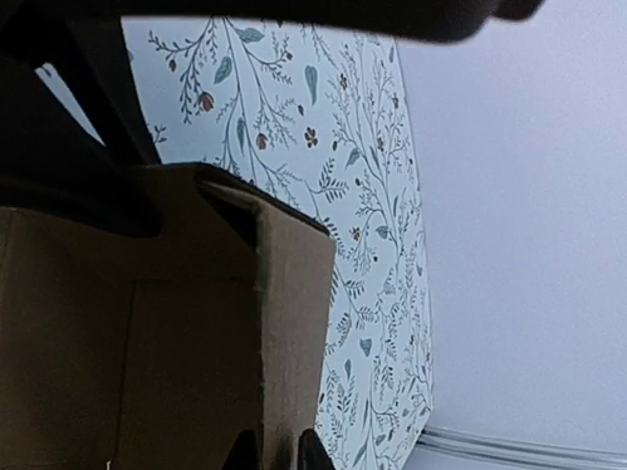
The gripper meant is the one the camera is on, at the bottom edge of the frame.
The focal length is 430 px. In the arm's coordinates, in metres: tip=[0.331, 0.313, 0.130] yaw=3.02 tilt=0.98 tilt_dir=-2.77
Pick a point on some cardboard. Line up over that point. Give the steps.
Cardboard: at (48, 347)
Going straight down, the gripper lands at: (64, 352)
Offset right in the image ≈ -0.006 m
Offset up in the image ≈ 0.003 m
Image right, in the arm's axes = (cos(yaw), sin(yaw)) = (cos(3.02), sin(3.02)) = (-0.993, 0.121)
Image up, in the arm's axes = (-sin(yaw), cos(yaw)) = (-0.121, -0.993)
Move = offset right · image right + offset up · image up = -0.006 · (-0.993, 0.121) + 0.003 · (-0.121, -0.993) = (0.006, -0.004) m
Target = tip + move = (0.331, 0.313) + (0.006, -0.004) = (0.337, 0.309) m
Distance to move = √(0.006² + (-0.004)²) = 0.007 m
Lined up before moving (within 0.02 m)? 0.007 < 0.02, so yes
